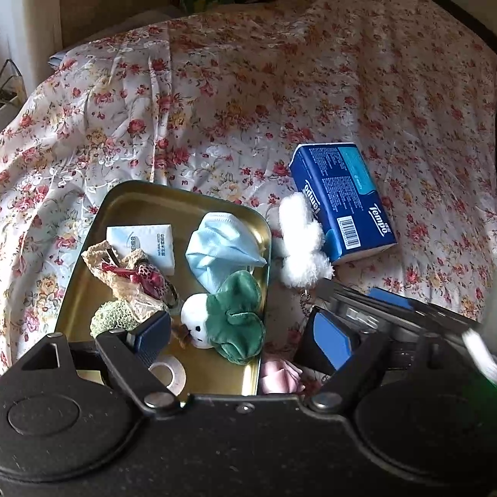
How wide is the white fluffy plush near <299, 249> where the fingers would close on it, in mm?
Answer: 51 millimetres
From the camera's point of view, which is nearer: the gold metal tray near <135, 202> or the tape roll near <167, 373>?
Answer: the tape roll
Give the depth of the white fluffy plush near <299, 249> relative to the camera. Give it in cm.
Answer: 31.7 centimetres
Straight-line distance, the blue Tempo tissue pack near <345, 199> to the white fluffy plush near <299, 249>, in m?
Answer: 0.088 metres
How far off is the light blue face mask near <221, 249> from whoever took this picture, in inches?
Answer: 11.7 inches
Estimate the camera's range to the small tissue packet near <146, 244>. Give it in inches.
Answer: 11.3 inches
